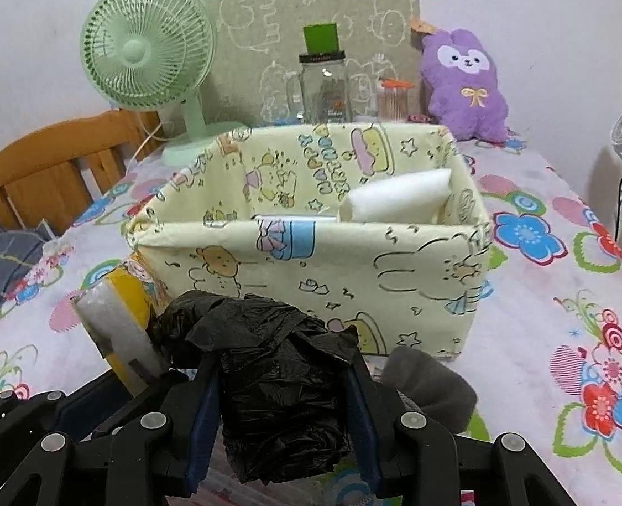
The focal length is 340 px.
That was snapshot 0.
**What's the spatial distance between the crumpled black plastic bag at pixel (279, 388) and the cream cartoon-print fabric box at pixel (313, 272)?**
7.7 cm

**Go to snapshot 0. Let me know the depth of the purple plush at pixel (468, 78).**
44.2 cm

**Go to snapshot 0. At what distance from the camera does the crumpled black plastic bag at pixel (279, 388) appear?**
9.7 cm

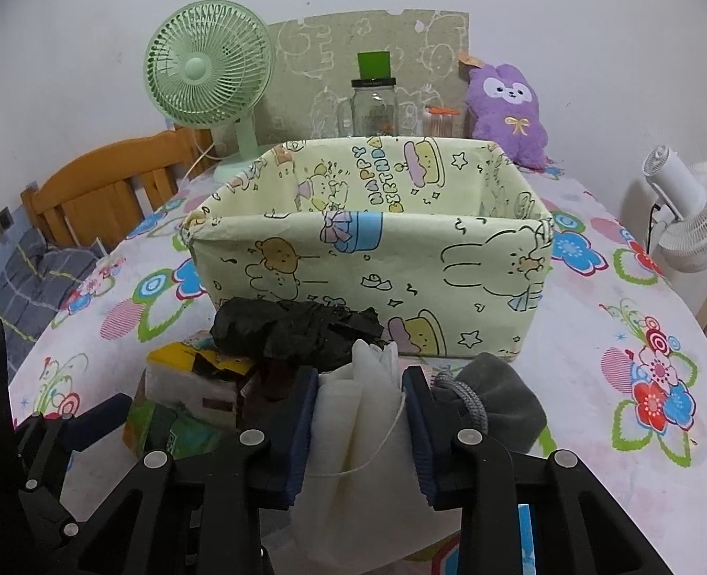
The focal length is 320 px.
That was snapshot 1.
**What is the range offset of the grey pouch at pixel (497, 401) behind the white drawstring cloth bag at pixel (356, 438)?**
3.1 cm

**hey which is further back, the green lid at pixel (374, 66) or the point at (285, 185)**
the green lid at pixel (374, 66)

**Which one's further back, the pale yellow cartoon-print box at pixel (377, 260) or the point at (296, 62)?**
the point at (296, 62)

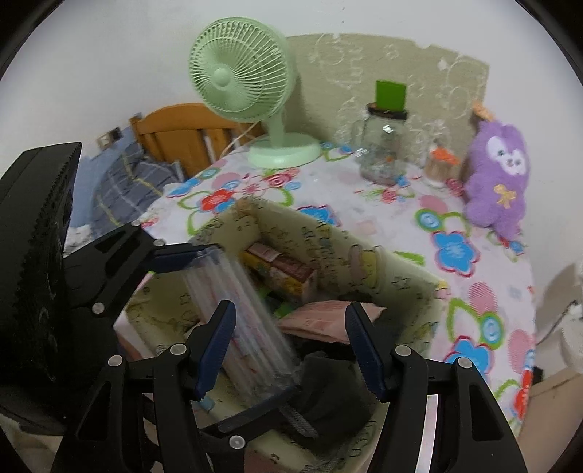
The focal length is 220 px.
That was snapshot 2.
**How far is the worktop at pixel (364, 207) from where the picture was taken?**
33.5 cm

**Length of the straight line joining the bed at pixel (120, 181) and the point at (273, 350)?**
113.4 cm

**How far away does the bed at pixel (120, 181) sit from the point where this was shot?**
82.3 cm

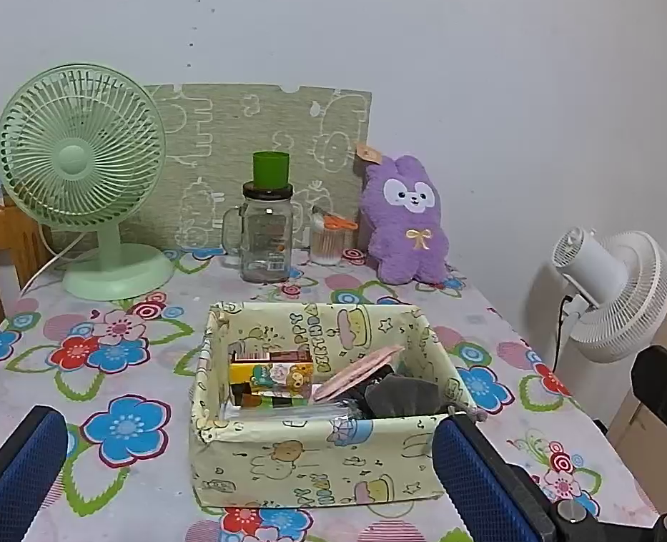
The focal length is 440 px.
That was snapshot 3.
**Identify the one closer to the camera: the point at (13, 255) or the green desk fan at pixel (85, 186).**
the green desk fan at pixel (85, 186)

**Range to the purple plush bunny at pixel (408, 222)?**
67.7 cm

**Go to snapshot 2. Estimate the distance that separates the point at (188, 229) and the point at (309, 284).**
24.2 cm

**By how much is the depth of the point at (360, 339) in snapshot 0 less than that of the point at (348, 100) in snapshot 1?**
37.4 cm

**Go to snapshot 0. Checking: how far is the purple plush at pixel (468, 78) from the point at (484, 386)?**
46.3 cm

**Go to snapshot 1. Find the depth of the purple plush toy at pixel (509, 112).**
42.7 cm

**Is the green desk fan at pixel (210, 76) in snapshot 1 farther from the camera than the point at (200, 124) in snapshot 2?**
no

